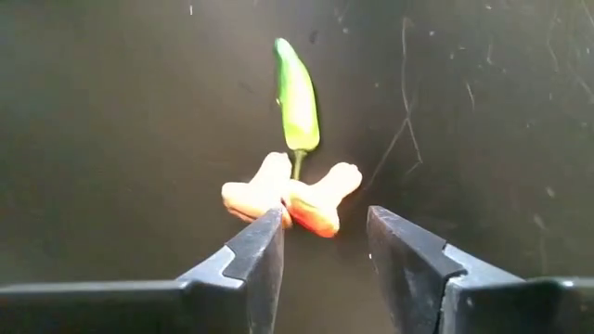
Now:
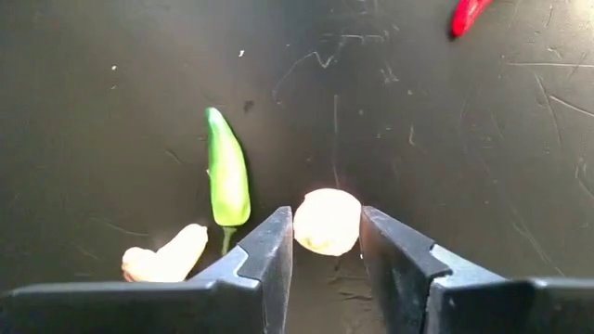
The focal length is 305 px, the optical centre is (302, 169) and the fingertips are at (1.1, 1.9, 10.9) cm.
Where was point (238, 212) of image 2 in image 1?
[309, 136]
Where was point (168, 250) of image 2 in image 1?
[258, 180]
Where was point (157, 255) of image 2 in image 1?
[250, 186]
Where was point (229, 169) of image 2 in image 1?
[299, 92]
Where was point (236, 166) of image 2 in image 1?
[305, 91]
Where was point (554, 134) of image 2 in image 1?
out of view
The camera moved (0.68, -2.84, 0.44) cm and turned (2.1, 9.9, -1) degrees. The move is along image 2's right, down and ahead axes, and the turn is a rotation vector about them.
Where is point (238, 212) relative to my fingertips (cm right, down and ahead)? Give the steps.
In image 1: (309, 136)
Lens distortion: small
Without the rotation = (309, 136) rotated by (-2.1, -9.9, 1) degrees = (257, 147)
Parallax in y = 147 - 212 = -65 px
Pixels from centre = 147 - 169 = -22 px
Depth = (focal length * move down - pixels from centre * move ahead) / parallax = (305 * (-2.84) - (-22) * 0.44) / (-65) = (-866.2 - (-9.68)) / (-65) = -856.52 / (-65) = 13.2 cm
Right of the camera = (x - centre x) * depth / focal length = (238 - 302) * 13.2 / 305 = -2.8 cm
Down from the camera = (y - centre y) * depth / focal length = (212 - 169) * 13.2 / 305 = 1.9 cm
From the fingertips = (right, down, depth) - fingertips = (-2.8, 1.9, 13.2) - (1.1, 1.9, 10.9) = (-3.9, 0.0, 2.3) cm
Between the fingers? no
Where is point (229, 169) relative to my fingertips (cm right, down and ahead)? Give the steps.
In image 1: (299, 92)
Lens distortion: small
Without the rotation = (299, 92) rotated by (-2.1, -9.9, 1) degrees = (247, 102)
Parallax in y = 102 - 169 = -67 px
Pixels from centre = 102 - 169 = -67 px
Depth = (focal length * move down - pixels from centre * move ahead) / parallax = (305 * (-2.84) - (-67) * 0.44) / (-67) = (-866.2 - (-29.48)) / (-67) = -836.72 / (-67) = 12.5 cm
Right of the camera = (x - centre x) * depth / focal length = (229 - 302) * 12.5 / 305 = -3.0 cm
Down from the camera = (y - centre y) * depth / focal length = (169 - 169) * 12.5 / 305 = 0.0 cm
From the fingertips = (right, down, depth) - fingertips = (-3.0, 0.0, 12.5) - (1.1, 1.9, 10.9) = (-4.1, -1.9, 1.6) cm
Between the fingers? no
